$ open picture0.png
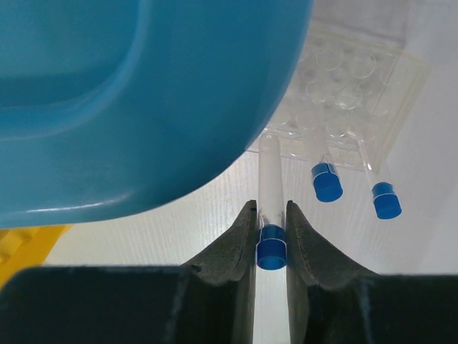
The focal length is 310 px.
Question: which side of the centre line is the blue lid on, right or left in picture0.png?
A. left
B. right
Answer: B

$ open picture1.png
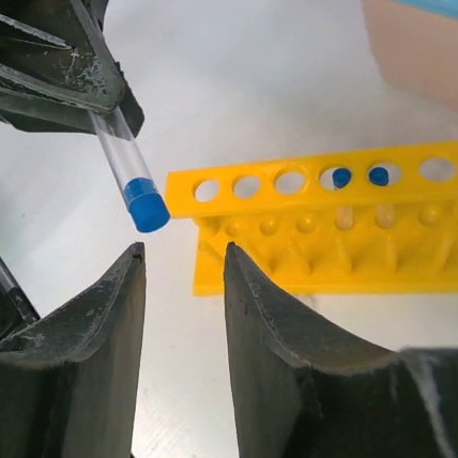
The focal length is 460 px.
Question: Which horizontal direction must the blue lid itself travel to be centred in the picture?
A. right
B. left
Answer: A

